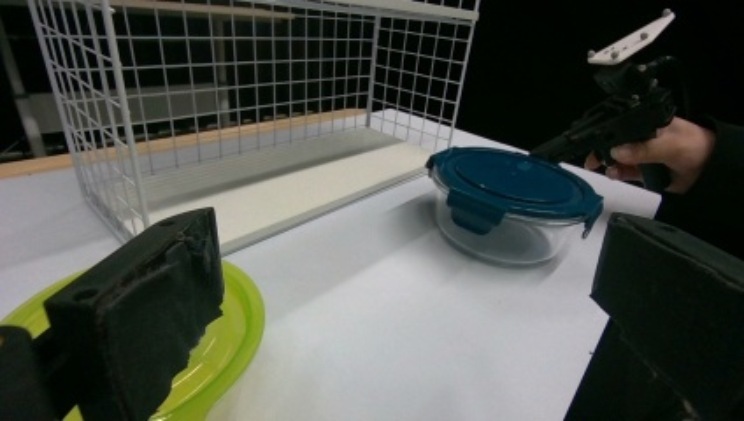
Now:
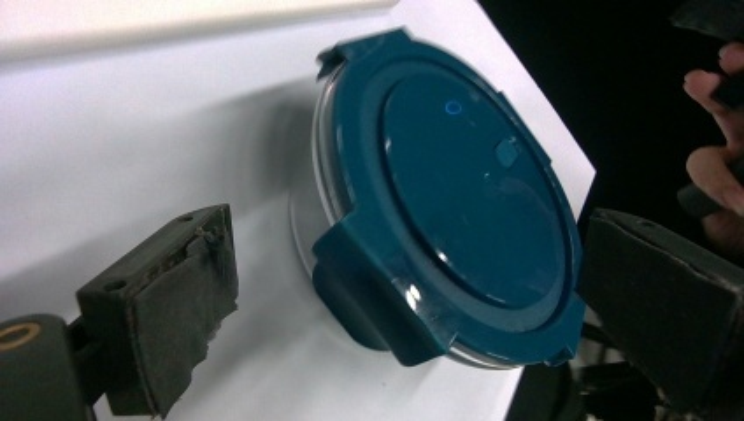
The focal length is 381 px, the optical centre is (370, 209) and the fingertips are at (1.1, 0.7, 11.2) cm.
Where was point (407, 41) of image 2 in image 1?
[459, 148]
